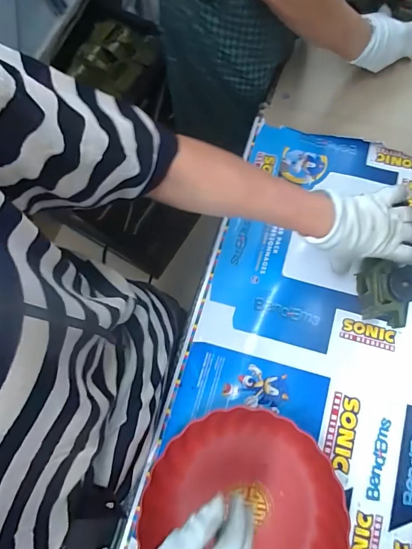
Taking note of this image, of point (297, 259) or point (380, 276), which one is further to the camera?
point (297, 259)

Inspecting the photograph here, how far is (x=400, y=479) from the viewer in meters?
0.48

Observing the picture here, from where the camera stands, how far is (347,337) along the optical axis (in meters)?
0.52

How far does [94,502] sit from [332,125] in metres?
0.60

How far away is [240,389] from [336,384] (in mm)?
136

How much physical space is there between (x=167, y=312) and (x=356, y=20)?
0.47 metres

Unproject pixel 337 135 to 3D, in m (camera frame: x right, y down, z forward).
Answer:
(0.230, -0.240, 0.586)

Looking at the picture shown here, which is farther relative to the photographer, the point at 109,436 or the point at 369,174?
the point at 369,174

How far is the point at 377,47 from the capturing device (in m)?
0.54

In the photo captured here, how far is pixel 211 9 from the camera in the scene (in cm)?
48.4

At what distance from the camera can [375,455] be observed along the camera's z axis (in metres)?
0.48

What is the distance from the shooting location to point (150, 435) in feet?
1.51

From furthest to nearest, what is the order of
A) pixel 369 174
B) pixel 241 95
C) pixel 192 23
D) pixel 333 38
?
pixel 241 95 > pixel 369 174 > pixel 192 23 > pixel 333 38

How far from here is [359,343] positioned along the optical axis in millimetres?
517

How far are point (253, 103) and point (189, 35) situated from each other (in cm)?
16.1

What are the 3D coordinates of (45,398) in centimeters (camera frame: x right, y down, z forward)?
(-8.8, 6.9, 23.4)

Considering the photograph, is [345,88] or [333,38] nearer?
[333,38]

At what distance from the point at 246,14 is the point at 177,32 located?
12.7 cm

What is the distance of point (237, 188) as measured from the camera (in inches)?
14.52

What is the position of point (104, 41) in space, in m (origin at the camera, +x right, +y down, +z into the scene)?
(-0.212, -0.510, 0.792)

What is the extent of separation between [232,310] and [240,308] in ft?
0.04

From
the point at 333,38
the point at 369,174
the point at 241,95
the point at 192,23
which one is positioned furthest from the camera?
the point at 241,95

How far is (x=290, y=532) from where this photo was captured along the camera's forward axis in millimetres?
494
